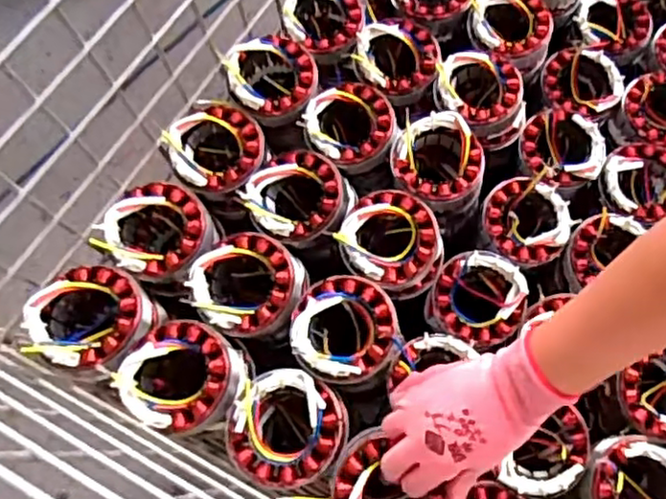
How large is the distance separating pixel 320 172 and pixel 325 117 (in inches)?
3.54

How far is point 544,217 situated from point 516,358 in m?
0.252

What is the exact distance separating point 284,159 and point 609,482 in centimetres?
39.0

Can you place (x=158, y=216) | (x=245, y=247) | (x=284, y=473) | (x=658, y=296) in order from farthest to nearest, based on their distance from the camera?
(x=158, y=216), (x=245, y=247), (x=284, y=473), (x=658, y=296)

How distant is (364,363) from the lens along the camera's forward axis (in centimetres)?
54.1

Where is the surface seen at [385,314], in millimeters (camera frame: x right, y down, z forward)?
(46, 52, 549)

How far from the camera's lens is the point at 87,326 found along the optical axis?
2.060ft

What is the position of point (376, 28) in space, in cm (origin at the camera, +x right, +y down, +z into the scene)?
(4.4, -22.3, 63.4)

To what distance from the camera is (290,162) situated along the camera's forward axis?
59.9 cm

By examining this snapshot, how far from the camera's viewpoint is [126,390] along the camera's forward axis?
1.773ft

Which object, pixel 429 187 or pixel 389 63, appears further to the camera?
pixel 389 63

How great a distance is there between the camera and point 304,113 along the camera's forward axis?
2.025ft

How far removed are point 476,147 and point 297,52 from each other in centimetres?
19.9

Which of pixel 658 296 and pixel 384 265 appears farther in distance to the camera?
pixel 384 265

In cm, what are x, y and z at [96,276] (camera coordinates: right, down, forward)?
(-19.1, 1.8, 57.8)

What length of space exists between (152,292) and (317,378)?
0.184 meters

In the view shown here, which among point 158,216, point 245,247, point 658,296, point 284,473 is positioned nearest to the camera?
point 658,296

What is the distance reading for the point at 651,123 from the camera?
628 mm

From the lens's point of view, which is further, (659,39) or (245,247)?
(659,39)

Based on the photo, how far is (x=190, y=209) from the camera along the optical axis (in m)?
0.599

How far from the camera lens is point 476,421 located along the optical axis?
0.453 metres

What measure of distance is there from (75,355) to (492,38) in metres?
0.473

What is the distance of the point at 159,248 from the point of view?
2.179 feet
